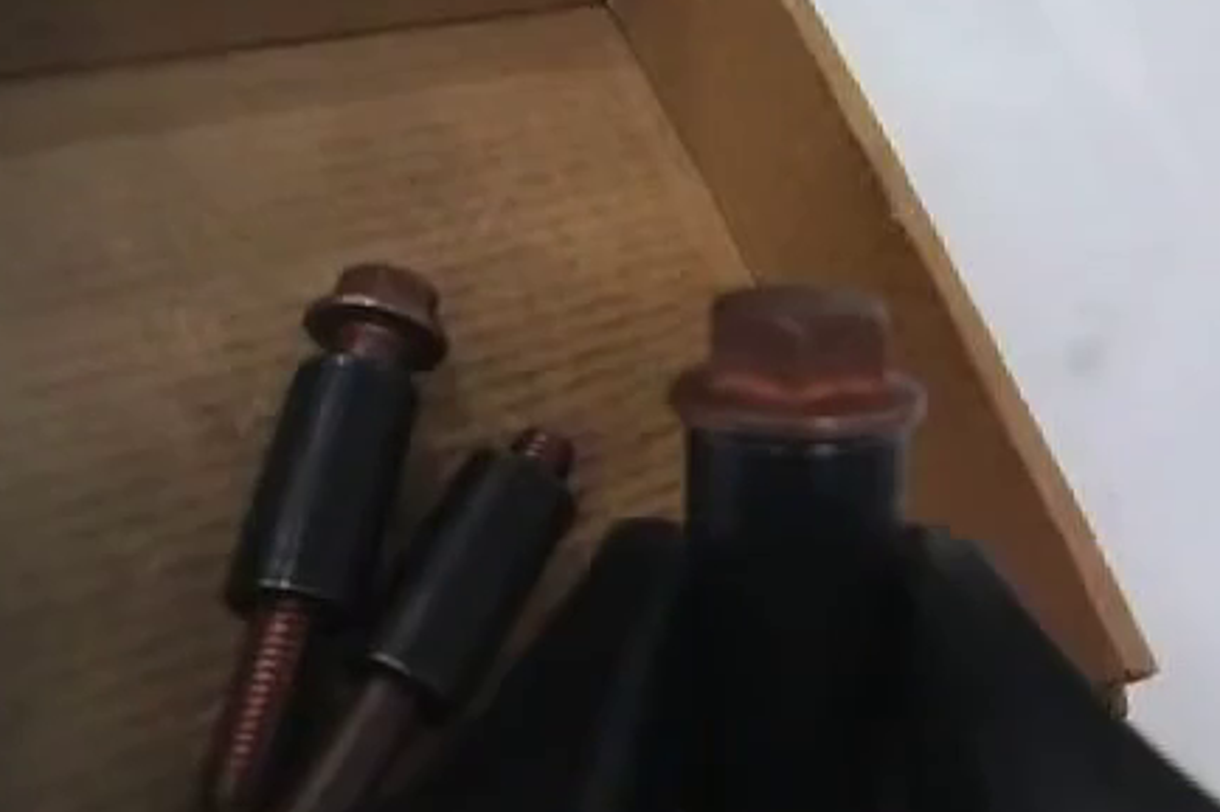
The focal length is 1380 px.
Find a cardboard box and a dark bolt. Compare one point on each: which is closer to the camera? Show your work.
Cardboard box: at (529, 68), depth ≈ 25.2 cm
Dark bolt: at (305, 560), depth ≈ 18.1 cm
Compare the depths: 18.1 < 25.2
Closer: dark bolt
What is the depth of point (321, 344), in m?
0.203
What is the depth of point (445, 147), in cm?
23.8
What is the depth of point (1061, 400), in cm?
27.0
